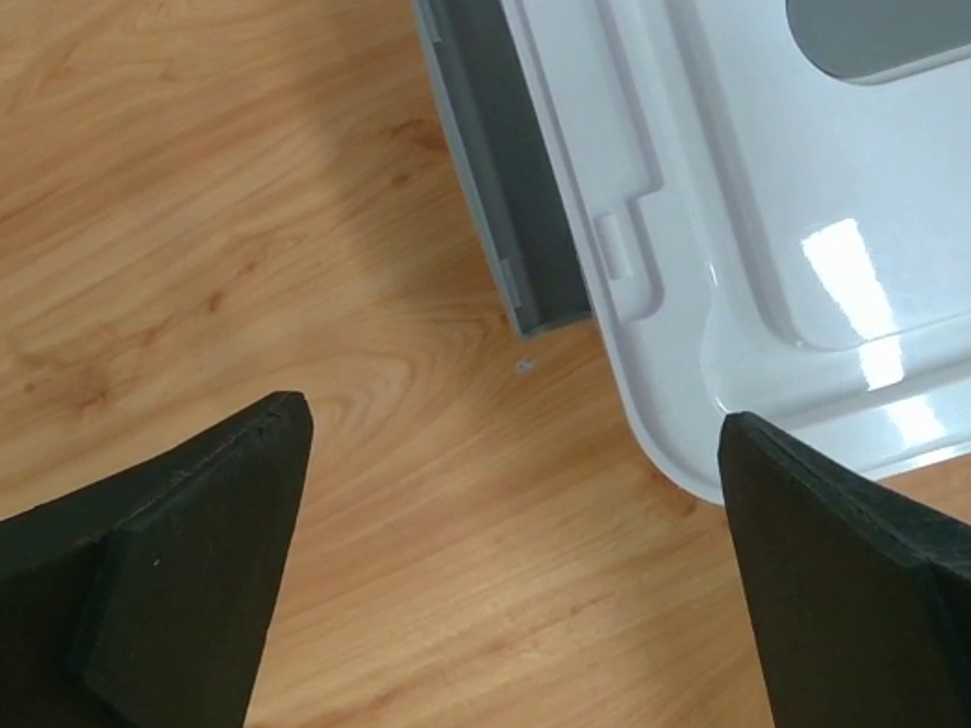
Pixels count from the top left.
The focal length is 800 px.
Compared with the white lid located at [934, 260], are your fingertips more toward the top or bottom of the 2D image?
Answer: bottom
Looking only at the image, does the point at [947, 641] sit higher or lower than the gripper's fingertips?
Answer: lower
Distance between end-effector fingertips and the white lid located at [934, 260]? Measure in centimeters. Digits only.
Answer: 10.8
